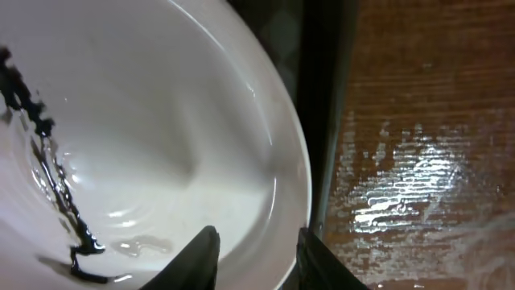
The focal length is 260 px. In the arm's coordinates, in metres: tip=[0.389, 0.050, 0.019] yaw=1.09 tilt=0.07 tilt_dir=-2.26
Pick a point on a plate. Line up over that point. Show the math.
Plate: pixel (161, 121)
Where the gripper would land: (258, 207)
Gap right in the picture: about -0.039 m
Gap up in the picture: about 0.037 m
Picture right, in the arm's axes = (cos(yaw), sin(yaw)) = (cos(1.09), sin(1.09)) = (0.462, 0.887)
Picture up, in the arm's axes = (-sin(yaw), cos(yaw)) = (-0.887, 0.462)
Move = gap right * picture right + gap up * picture up = -0.039 * (0.462, 0.887) + 0.037 * (-0.887, 0.462) = (-0.051, -0.017) m
Target = tip + move = (0.389, 0.050) + (-0.051, -0.017) = (0.338, 0.033) m
Length of the move = sqrt((-0.051)^2 + (-0.017)^2) = 0.054 m
Lined up to begin with (within 0.02 m)? 0.054 >= 0.02, so no
